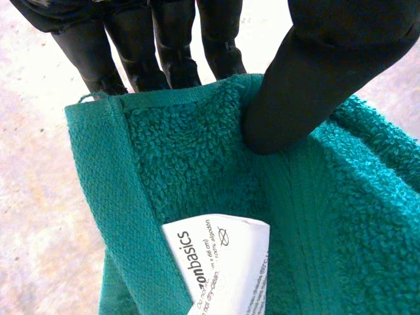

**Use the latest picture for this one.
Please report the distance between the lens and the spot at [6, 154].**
64.9 cm

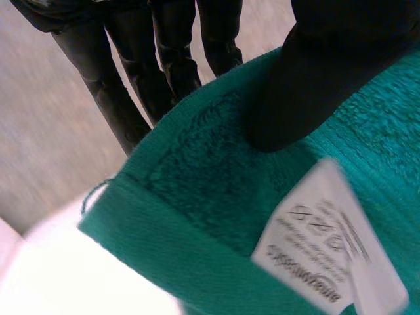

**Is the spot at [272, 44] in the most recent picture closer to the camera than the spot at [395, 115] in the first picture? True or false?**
true

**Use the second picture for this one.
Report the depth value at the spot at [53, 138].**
57.6 cm

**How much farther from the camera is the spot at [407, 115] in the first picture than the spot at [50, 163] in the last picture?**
39.4 cm

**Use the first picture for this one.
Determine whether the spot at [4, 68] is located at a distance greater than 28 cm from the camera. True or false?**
true

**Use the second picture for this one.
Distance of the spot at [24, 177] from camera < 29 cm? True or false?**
false

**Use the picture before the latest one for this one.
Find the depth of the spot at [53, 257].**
61.6 cm

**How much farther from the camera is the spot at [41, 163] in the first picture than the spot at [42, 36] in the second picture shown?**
14.3 cm

